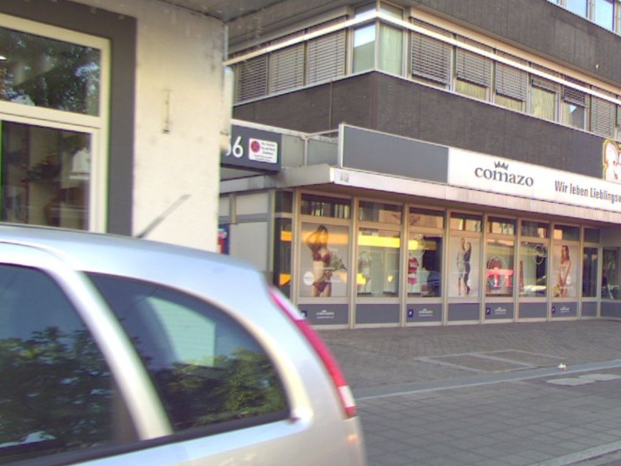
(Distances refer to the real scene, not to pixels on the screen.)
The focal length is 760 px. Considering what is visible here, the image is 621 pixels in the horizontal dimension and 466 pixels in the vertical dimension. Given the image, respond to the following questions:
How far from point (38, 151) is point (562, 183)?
44.1 feet

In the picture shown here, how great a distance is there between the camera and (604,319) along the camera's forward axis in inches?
817

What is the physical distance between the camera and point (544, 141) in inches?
757

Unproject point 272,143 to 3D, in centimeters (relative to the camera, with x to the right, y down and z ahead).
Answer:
(-68, -165, 1489)

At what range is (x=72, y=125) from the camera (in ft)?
20.7

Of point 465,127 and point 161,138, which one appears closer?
point 161,138

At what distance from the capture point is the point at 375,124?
1563 cm

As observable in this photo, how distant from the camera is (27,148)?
29.1 ft

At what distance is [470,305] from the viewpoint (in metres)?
18.5

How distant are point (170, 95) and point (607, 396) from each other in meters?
6.18

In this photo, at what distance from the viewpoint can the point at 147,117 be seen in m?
6.69

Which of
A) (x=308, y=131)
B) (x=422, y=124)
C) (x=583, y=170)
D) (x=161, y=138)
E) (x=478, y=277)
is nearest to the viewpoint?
(x=161, y=138)

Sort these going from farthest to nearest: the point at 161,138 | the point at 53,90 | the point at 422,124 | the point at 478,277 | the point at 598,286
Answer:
1. the point at 598,286
2. the point at 478,277
3. the point at 422,124
4. the point at 53,90
5. the point at 161,138

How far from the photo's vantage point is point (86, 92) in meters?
6.70

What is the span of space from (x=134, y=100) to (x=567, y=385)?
6.56 metres

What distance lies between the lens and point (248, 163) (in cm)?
1458

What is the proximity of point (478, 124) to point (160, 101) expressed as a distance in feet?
39.7

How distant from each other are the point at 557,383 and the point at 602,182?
11354mm

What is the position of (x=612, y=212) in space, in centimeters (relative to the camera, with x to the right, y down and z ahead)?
(815, -54, 1972)

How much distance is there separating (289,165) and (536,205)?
629 cm

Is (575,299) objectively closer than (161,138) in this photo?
No

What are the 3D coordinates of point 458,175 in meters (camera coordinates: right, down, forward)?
(3.22, -1.20, 16.25)

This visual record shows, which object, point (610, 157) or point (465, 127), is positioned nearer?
point (465, 127)
